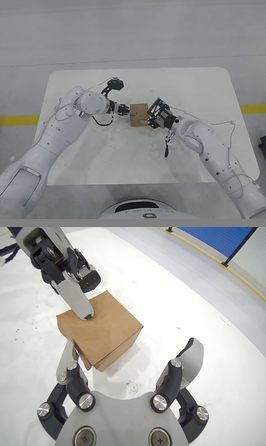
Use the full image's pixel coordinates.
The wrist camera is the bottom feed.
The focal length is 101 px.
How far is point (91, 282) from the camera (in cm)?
20.5
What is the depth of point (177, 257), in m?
1.641
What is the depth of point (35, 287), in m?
0.246
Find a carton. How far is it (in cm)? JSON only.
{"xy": [99, 330], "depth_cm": 12.5}
